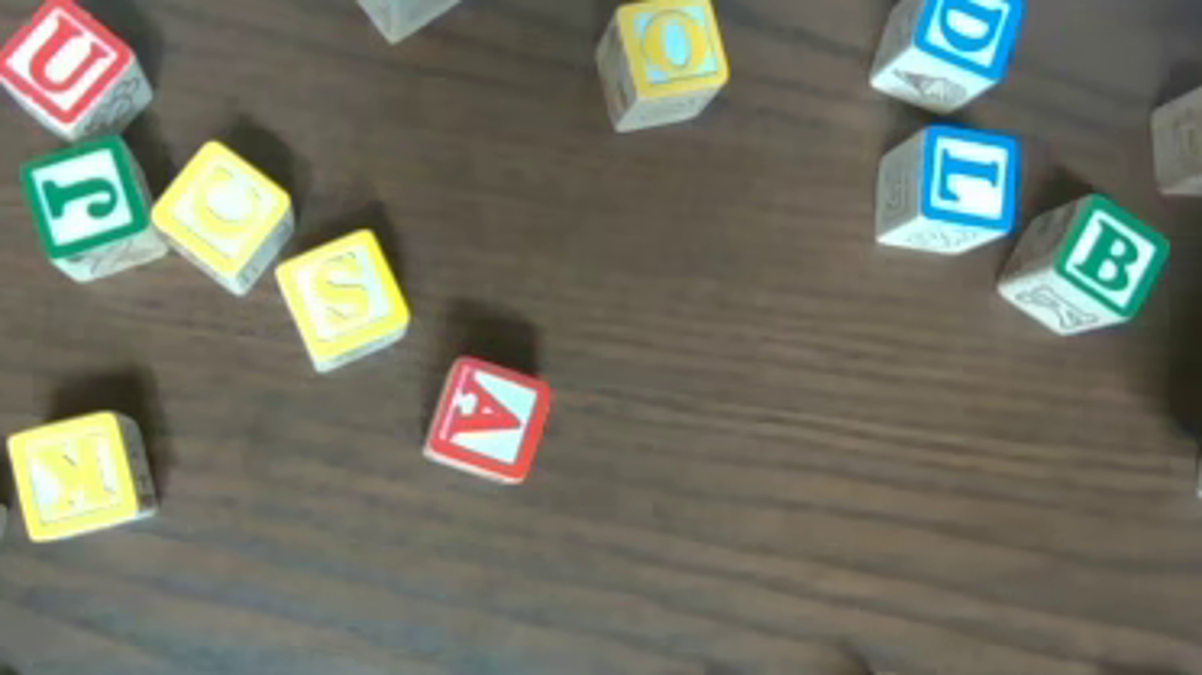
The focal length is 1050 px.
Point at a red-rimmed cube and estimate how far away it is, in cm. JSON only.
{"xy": [486, 421], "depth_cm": 29.8}
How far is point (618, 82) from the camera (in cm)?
32.3
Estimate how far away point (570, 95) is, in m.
0.340
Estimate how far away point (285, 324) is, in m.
0.325
